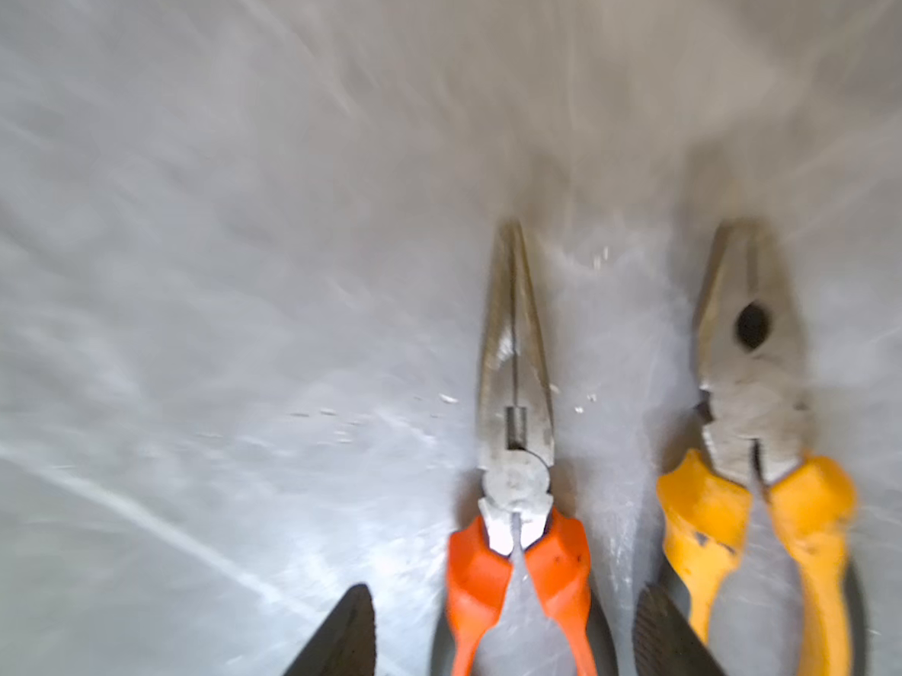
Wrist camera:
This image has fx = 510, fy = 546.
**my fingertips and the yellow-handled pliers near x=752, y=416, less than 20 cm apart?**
yes

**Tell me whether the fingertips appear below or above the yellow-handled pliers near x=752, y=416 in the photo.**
below

